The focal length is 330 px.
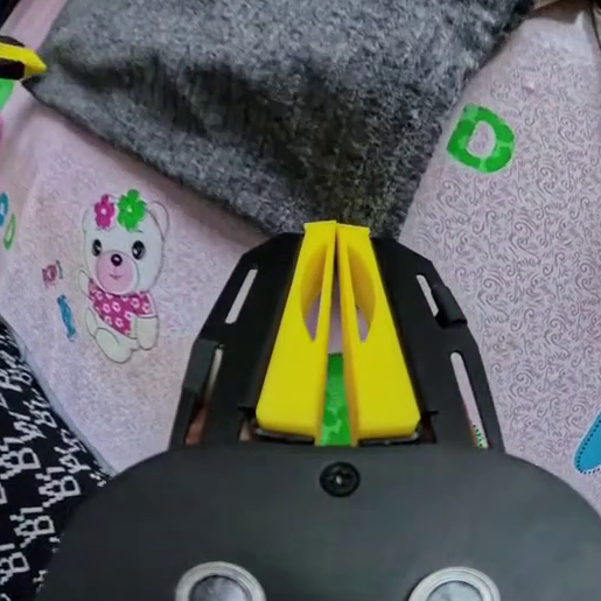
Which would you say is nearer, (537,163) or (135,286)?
(537,163)

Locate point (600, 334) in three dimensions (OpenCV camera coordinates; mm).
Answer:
(245, 44, 206)

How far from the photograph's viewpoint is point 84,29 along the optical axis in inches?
11.87

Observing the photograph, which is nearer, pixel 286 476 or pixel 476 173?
pixel 286 476

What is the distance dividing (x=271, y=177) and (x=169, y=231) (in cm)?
12.8

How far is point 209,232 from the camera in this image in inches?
11.81

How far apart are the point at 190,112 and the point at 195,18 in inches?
4.26

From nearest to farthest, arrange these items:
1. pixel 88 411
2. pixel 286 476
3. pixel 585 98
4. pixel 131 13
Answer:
pixel 286 476 < pixel 585 98 < pixel 131 13 < pixel 88 411

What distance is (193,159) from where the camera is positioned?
0.912 ft

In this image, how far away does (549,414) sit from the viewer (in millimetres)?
228

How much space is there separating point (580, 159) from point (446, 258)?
147 mm

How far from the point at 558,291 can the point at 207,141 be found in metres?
0.33

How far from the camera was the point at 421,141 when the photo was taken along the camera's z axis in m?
0.21

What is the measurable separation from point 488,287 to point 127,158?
1.280ft

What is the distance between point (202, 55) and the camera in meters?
0.24

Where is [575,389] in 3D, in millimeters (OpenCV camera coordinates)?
(227, 89, 218)

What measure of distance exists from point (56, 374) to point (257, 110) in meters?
0.44

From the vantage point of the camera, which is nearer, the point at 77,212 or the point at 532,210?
the point at 532,210

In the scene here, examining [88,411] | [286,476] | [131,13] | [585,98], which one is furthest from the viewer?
[88,411]

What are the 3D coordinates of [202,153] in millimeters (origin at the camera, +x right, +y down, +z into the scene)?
(-93, -131, 274)

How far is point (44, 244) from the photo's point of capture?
38.5 cm

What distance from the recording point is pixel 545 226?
20.9 centimetres

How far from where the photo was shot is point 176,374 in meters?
0.33
